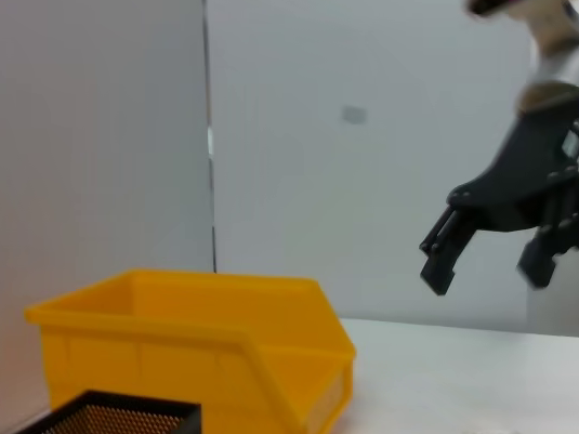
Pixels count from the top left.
**Question:** Where along the depth axis is pixel x=146, y=126, counting from the camera?
A: 6231 mm
B: 750 mm
C: 1519 mm
D: 3076 mm
**Answer:** B: 750 mm

**Question:** Distance of pixel x=130, y=147 from the lens?
A: 277 mm
B: 720 mm
C: 1159 mm
D: 447 mm
**Answer:** B: 720 mm

**Question:** I want to know how far pixel x=363, y=306 is from the camera.
A: 1678 mm
B: 860 mm
C: 3275 mm
**Answer:** B: 860 mm

**Question:** Which one's nearer, pixel x=324, y=42 or pixel x=29, y=131?
A: pixel x=29, y=131
B: pixel x=324, y=42
**Answer:** A: pixel x=29, y=131

**Question:** For this image, is the camera closer to pixel x=436, y=186 or not, when compared with pixel x=90, y=241?
A: No
B: Yes
**Answer:** A: No

